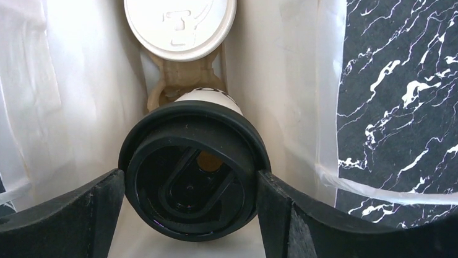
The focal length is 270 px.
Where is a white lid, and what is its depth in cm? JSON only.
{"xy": [180, 20], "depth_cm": 20.6}
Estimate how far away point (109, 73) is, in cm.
20.6
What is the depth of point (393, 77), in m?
0.374
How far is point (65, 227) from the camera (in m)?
0.085
